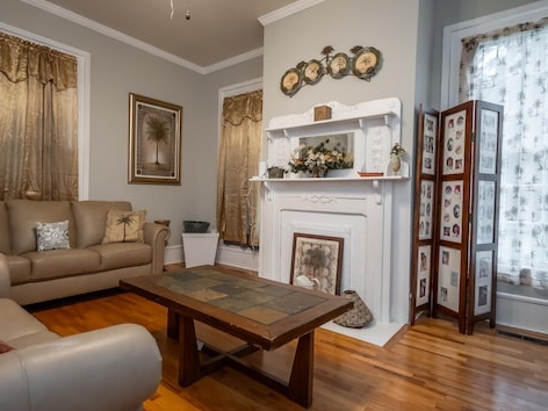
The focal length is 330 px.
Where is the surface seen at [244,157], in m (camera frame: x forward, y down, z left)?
(4.54, -0.68, 0.43)

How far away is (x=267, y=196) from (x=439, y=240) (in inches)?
66.3

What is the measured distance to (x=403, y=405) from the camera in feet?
5.78

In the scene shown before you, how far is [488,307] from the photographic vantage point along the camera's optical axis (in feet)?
9.36

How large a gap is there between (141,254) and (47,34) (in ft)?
8.51

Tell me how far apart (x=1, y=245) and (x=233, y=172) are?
2.80 m

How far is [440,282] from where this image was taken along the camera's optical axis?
9.82 ft

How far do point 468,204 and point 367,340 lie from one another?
1.33 metres

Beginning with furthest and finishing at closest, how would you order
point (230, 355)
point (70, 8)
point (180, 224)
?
point (180, 224)
point (70, 8)
point (230, 355)

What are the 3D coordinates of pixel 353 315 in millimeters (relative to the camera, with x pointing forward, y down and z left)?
(2736, 893, -633)

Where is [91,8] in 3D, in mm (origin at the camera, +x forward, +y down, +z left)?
(3370, -2154, 2010)

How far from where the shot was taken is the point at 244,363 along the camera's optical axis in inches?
77.2

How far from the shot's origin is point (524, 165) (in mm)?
2866

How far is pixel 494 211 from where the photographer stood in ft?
9.38

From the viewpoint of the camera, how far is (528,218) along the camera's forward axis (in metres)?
2.85

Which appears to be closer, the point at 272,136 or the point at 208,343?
the point at 208,343

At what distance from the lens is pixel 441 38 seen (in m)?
3.18

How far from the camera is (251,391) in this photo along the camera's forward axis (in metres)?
1.80

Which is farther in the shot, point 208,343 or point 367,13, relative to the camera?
point 367,13

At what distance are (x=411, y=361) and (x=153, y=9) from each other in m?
4.01

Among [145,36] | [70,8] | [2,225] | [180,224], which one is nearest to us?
[2,225]

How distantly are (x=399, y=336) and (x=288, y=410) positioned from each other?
131cm
